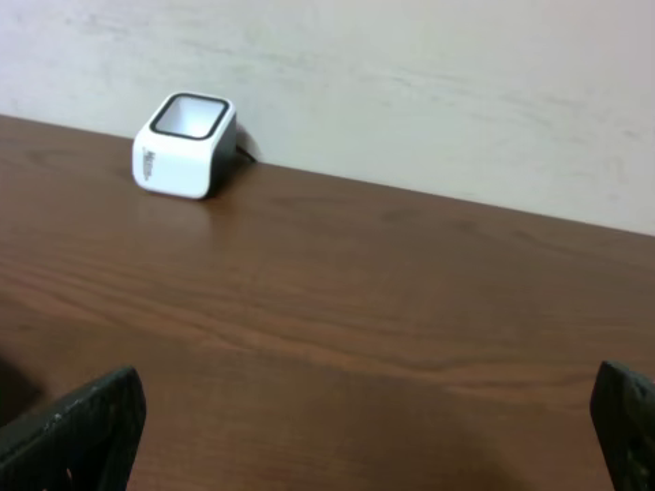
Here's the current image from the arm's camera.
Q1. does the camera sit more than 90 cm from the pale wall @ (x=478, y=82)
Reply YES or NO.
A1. NO

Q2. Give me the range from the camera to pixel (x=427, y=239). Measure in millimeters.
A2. 496 mm.

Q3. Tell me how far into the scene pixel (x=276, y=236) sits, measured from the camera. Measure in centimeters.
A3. Roughly 46.6 cm.

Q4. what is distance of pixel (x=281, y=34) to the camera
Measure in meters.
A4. 0.542 m, roughly.

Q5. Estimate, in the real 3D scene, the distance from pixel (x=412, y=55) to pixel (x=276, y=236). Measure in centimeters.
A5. Around 27.6 cm, point to point.

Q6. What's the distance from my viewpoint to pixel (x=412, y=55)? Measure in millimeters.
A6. It's roughly 525 mm from the lens.

